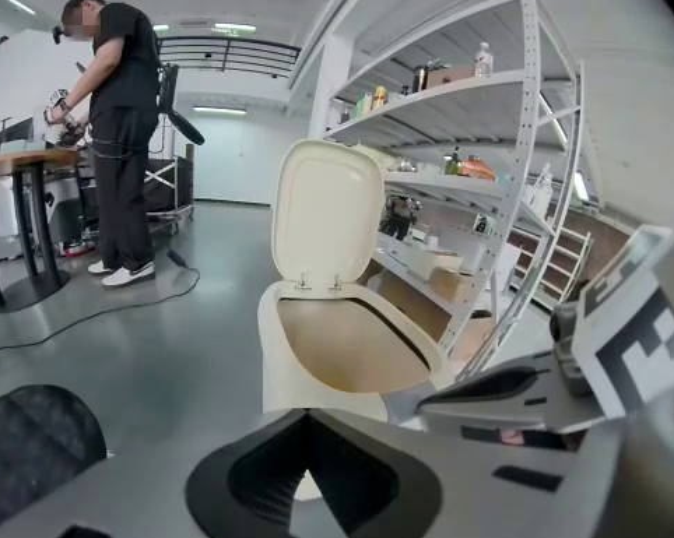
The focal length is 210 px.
Q: Between the point at (396,139) and the lid at (326,218), what's closest to the camera? Not visible? Then just say absent.
A: the lid at (326,218)
Q: From this vantage point, how far off is the trash bin? (in m) Round it. Not visible? Then just say absent.
A: approximately 0.16 m
